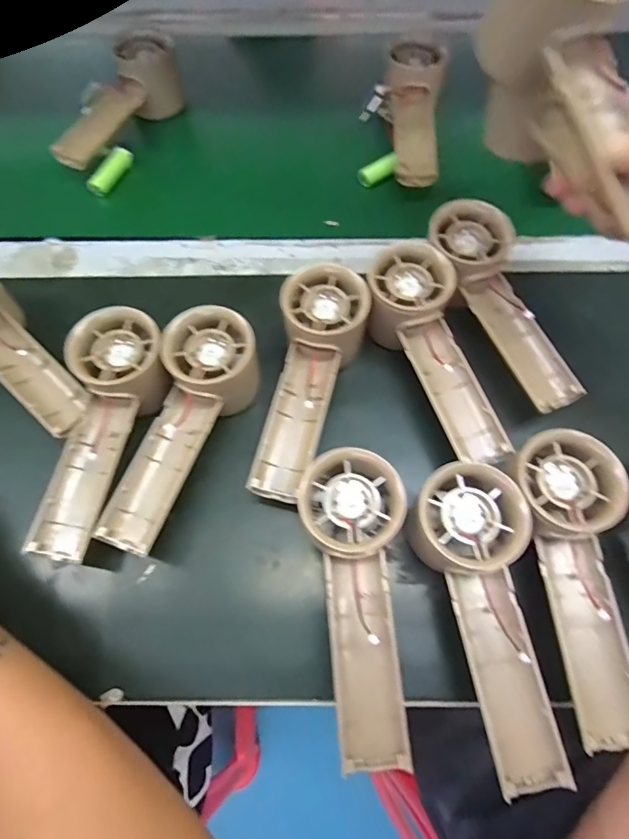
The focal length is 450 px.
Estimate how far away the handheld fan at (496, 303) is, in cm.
32.0
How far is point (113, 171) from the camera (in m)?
0.407
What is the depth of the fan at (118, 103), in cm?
42.7
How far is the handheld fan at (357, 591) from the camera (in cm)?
24.0
